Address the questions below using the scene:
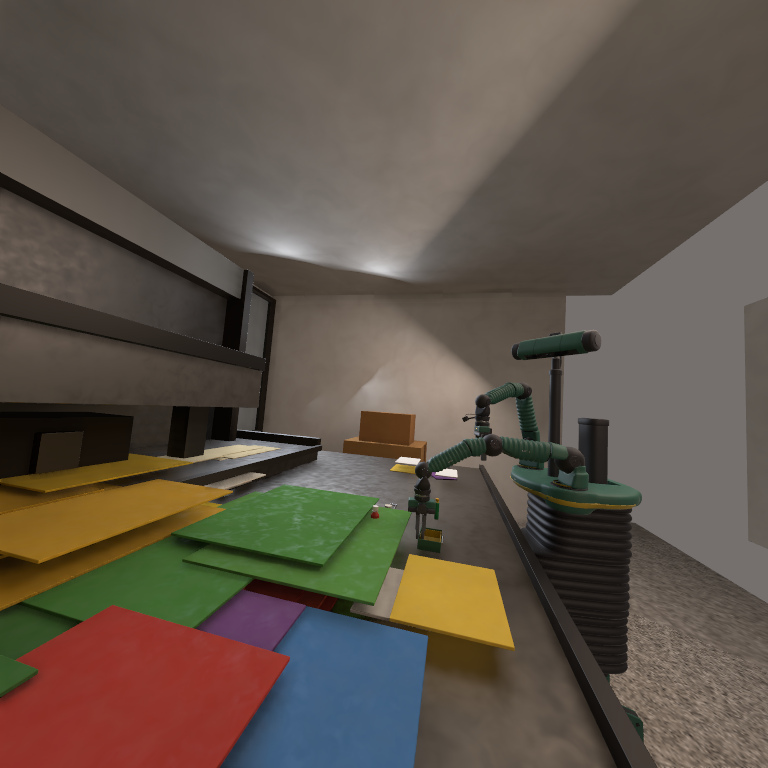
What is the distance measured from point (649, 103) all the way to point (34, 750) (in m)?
2.962

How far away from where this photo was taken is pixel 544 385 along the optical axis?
396.6cm

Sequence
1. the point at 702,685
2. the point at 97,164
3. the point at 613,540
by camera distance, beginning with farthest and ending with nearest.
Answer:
the point at 97,164, the point at 702,685, the point at 613,540

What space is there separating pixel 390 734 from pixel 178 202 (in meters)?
3.671

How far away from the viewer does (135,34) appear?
1458mm

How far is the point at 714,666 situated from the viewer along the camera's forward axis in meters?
1.751

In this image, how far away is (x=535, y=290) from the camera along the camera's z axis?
4044 millimetres

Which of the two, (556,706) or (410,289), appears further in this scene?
(410,289)

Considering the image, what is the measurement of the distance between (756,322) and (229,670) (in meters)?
6.283

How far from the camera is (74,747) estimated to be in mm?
384

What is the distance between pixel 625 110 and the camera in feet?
5.389

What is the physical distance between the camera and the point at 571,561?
49.27 inches

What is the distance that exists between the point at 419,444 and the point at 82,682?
326.1cm

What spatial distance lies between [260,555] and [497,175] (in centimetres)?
264.9

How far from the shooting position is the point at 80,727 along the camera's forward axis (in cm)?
40.7

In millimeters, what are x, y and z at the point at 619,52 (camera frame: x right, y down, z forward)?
(1091, -1536, 1388)

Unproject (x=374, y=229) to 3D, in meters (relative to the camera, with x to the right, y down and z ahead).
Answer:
(-0.093, -1.506, 2.921)

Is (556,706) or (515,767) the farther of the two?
(556,706)

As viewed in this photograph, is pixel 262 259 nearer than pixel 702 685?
No

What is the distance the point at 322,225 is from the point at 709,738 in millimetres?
4062

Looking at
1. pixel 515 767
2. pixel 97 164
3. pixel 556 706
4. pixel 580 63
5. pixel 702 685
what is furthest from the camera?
pixel 97 164

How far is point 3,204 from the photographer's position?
1479mm

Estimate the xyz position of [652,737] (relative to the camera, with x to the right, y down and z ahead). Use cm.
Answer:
(118.7, 156.3, 132.5)
